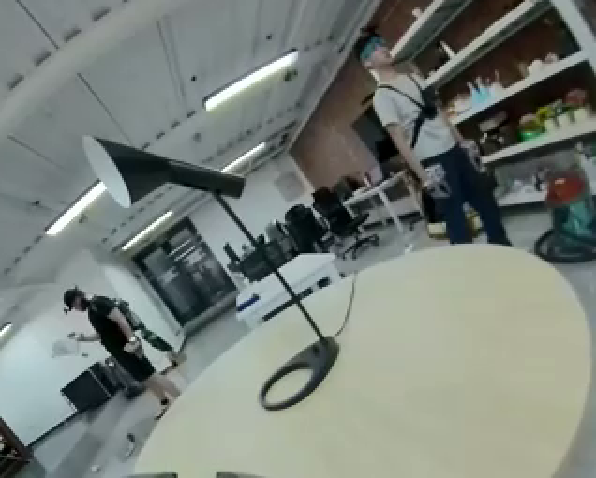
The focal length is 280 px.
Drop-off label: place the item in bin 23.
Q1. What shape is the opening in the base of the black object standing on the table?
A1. An oval ring

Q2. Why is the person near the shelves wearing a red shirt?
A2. The person near the shelves is actually wearing a white or light grey shirt, not a red one.

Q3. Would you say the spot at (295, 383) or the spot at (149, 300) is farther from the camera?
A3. spot at (149, 300)

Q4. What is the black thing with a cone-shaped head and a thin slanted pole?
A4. It is a desk lamp.

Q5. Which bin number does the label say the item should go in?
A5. The label says it should go in bin 23.

